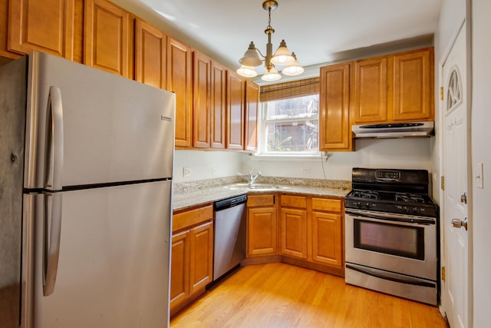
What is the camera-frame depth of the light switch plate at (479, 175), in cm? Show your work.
Edge pixels: (480, 163), (480, 188)
Real span across the view ~ 11.5 cm
Span in the image = 188 - 163 = 25 px
Focal length ~ 250 px
Depth = focal length * real span / span in the image = 250 * 11.5 / 25 = 115.0 cm
